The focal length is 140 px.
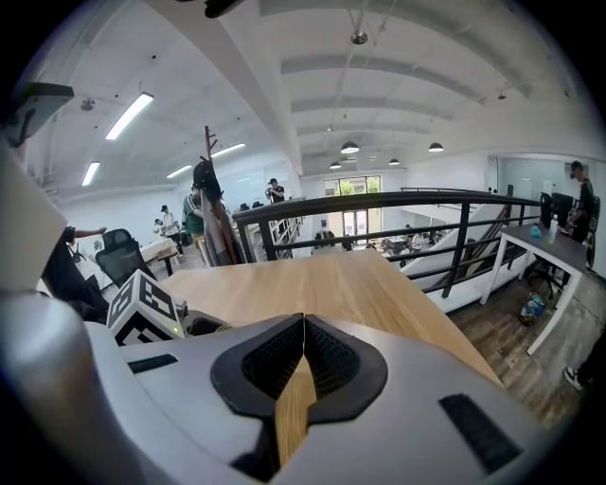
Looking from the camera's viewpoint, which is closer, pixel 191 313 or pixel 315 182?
pixel 191 313

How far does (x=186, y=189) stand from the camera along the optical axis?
15.497ft

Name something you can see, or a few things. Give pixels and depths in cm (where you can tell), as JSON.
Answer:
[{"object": "coat stand", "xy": [210, 212], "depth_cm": 94.0}, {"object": "white desk", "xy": [561, 248]}, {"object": "black railing", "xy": [380, 205], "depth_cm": 70.6}]

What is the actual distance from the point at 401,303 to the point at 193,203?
2.75 meters

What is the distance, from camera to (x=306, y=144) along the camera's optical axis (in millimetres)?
5213

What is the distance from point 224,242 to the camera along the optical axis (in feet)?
3.41

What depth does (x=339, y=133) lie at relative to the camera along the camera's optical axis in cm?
448.5

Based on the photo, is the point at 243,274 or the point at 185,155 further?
the point at 185,155

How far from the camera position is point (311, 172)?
636.7 cm

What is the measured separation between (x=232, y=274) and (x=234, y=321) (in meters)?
0.32

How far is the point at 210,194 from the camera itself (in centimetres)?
88.0

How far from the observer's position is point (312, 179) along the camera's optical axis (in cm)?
652.1

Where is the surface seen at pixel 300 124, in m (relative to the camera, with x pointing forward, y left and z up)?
(3.799, 0.085, 3.846)

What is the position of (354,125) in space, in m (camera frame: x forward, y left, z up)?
(3.972, -1.784, 4.139)

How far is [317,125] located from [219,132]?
3.13 meters

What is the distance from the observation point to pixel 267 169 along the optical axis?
4.69 meters

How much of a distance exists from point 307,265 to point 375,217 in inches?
310.85

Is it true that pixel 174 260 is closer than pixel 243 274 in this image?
No
